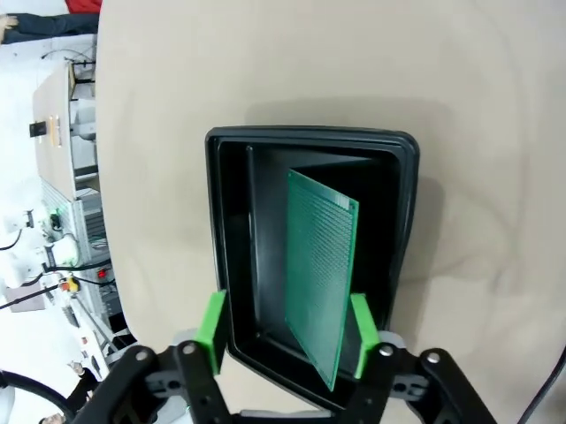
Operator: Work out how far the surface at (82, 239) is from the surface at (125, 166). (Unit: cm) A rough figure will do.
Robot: About 115 centimetres.
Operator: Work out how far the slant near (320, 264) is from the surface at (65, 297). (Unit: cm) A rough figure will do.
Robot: About 206 centimetres.
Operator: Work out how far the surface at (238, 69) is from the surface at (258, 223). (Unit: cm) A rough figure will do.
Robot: About 12 centimetres.
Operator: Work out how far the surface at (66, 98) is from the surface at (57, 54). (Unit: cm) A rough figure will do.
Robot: About 190 centimetres.
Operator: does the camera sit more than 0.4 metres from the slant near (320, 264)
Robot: no
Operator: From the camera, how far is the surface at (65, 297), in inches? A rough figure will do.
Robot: Depth: 64 inches.
